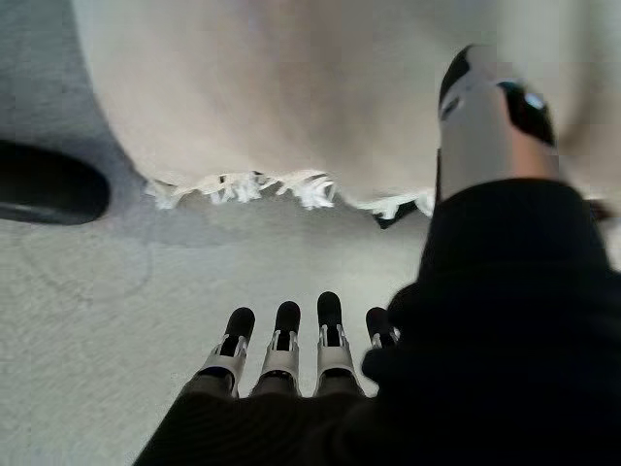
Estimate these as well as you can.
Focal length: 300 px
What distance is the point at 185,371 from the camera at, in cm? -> Approx. 32.2 cm.
